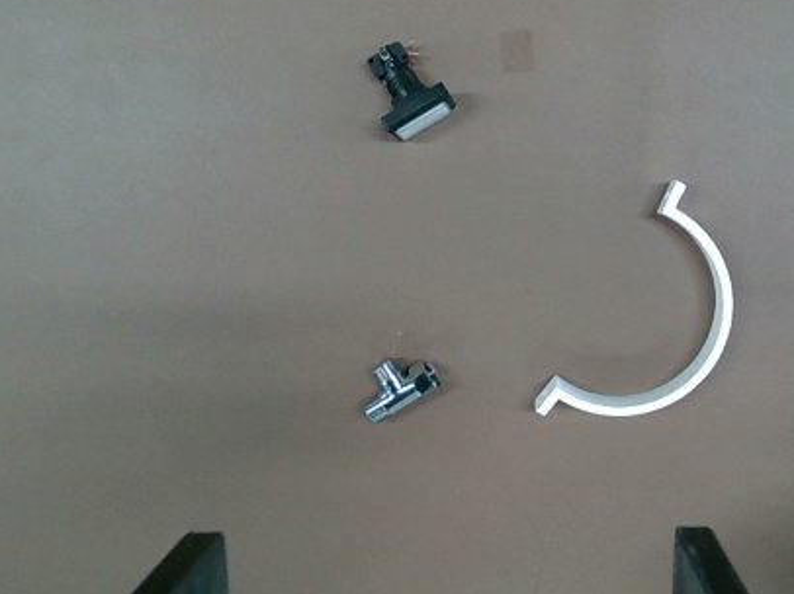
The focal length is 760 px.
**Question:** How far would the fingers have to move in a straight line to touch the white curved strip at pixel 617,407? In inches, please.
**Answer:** 16.0

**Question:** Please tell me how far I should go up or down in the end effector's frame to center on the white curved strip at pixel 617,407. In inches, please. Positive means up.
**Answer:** -3.1

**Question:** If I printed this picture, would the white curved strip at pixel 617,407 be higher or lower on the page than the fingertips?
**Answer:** higher

